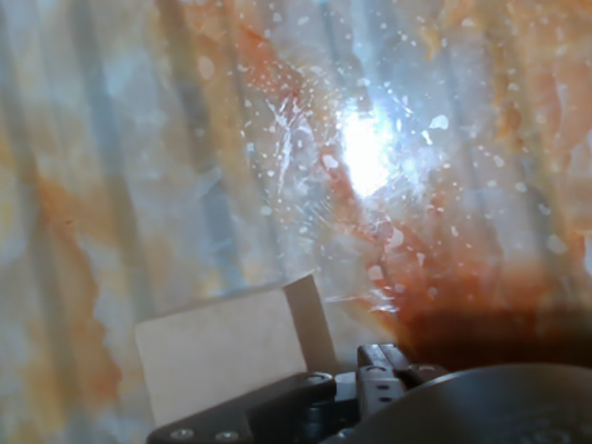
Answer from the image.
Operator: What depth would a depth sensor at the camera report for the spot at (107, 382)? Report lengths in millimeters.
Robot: ~275 millimeters
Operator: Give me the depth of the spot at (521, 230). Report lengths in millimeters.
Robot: ~246 millimeters
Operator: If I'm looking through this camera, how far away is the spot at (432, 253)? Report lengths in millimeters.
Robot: ~252 millimeters
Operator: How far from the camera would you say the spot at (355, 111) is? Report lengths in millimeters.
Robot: ~259 millimeters
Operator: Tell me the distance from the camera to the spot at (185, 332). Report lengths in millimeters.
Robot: ~206 millimeters
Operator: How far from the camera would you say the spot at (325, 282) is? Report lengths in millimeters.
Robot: ~259 millimeters
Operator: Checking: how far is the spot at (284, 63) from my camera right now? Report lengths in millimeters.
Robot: ~264 millimeters
